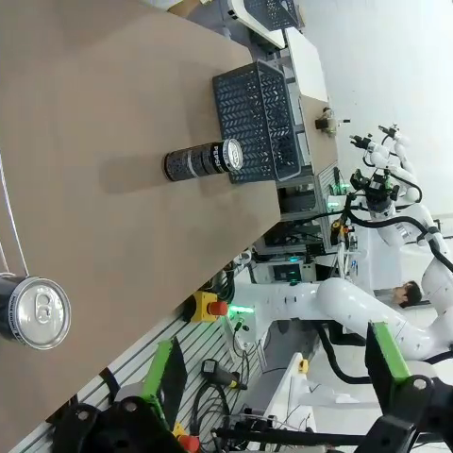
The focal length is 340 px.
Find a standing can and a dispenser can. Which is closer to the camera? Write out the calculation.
Standing can: pixel (206, 160), depth ≈ 56.3 cm
Dispenser can: pixel (24, 310), depth ≈ 20.1 cm
Comparison: 20.1 < 56.3
Closer to the camera: dispenser can
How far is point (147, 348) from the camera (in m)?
0.71
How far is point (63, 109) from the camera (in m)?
0.39
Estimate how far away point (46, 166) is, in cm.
36.4
